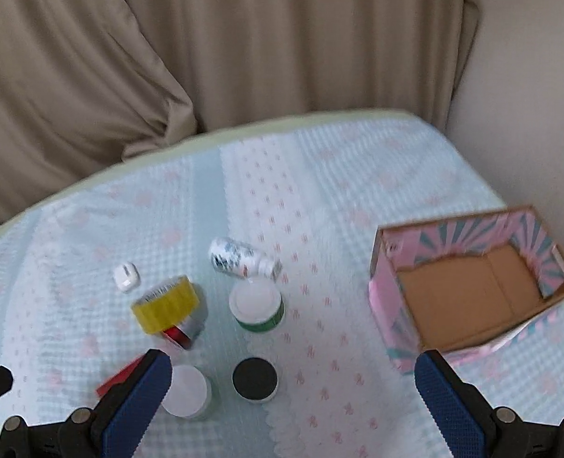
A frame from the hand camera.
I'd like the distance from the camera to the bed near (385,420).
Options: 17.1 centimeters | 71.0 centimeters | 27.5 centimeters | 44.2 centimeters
27.5 centimeters
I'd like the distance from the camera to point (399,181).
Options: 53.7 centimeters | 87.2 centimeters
53.7 centimeters
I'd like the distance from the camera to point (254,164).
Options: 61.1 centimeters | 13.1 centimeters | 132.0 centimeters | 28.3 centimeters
61.1 centimeters
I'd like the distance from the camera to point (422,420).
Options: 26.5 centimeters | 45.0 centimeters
26.5 centimeters
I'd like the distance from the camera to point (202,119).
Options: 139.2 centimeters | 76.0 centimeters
76.0 centimeters
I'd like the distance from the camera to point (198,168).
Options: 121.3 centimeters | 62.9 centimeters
62.9 centimeters
